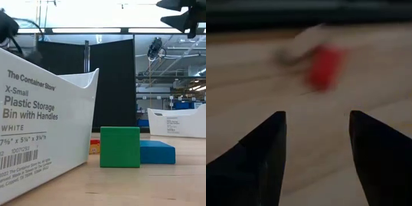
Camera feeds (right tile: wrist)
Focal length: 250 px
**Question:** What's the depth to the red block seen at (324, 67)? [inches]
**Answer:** 11.4 in, roughly.

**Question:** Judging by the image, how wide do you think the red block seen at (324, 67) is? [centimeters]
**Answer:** Best guess: 3.4 cm.

